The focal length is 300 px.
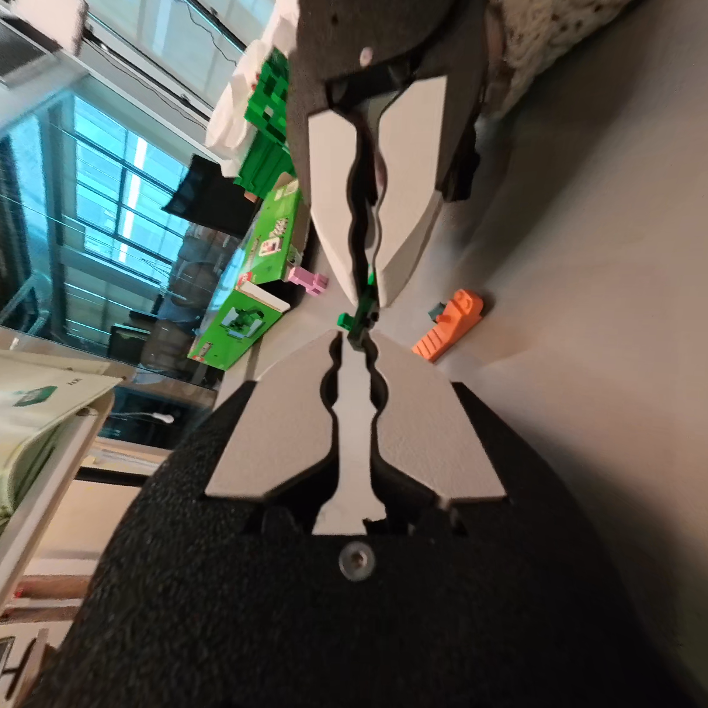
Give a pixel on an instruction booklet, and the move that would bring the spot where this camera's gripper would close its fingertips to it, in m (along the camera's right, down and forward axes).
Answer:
(38, 402), offset (-0.338, 0.061, 0.174)

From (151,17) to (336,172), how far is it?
471.5 cm

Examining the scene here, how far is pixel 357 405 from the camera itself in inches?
8.33

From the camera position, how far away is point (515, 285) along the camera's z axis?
0.476 feet

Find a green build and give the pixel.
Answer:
(270, 114)

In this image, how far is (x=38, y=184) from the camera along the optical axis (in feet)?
12.112

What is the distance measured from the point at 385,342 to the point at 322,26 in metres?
0.141

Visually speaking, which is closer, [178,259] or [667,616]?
[667,616]

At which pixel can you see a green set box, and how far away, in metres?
[245, 325], 0.462 metres

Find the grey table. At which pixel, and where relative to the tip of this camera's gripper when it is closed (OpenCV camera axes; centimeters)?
[575,268], offset (9.3, -2.7, -1.9)

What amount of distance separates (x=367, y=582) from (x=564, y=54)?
0.913ft

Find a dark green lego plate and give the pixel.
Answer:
(362, 323)

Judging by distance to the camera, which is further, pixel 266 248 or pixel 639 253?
pixel 266 248

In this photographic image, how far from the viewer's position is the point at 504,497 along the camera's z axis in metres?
0.063

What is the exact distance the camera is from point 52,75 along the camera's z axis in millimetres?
2792

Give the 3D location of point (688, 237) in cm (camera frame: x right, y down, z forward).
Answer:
(11.2, -3.9, 9.9)

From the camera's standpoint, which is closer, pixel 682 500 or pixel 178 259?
pixel 682 500

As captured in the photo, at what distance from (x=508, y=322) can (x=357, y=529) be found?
0.136 m

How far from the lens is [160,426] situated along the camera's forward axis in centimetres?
349.4

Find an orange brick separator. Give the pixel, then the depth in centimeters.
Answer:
[450, 325], 15.7 centimeters

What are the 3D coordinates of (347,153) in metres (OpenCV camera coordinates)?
(-0.003, -0.093, 0.138)

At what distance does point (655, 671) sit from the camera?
4.2 cm

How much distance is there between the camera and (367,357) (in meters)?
0.125
